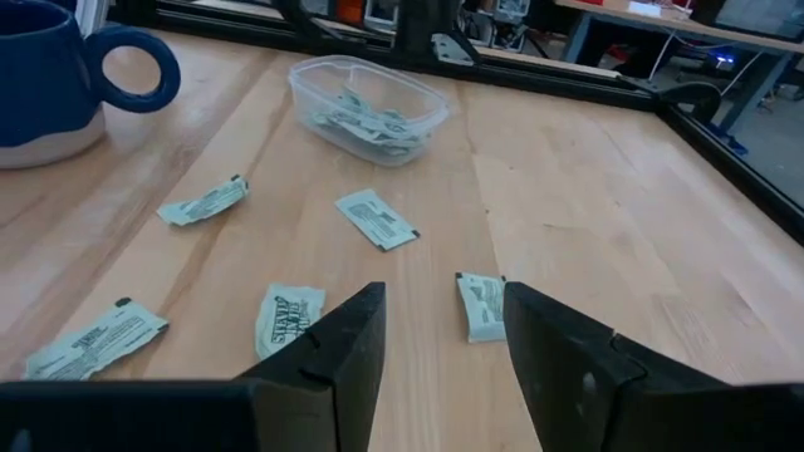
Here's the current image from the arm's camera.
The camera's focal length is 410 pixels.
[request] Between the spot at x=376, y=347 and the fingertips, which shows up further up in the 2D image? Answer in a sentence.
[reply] The fingertips are further up in the 2D image.
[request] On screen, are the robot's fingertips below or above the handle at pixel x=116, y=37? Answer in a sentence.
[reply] The robot's fingertips appear below the handle at pixel x=116, y=37 in the image.
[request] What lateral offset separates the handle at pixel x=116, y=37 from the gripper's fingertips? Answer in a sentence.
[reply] Relative to the jaws, the side-to-side position of the handle at pixel x=116, y=37 is 22.1 cm to the left.
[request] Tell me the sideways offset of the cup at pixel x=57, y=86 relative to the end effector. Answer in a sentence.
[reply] The lateral move that lines the hand up with the cup at pixel x=57, y=86 is 24.1 cm to the left.
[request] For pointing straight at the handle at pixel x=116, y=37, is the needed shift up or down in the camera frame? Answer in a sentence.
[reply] To be aimed dead at the handle at pixel x=116, y=37, I should move in my camera view up.
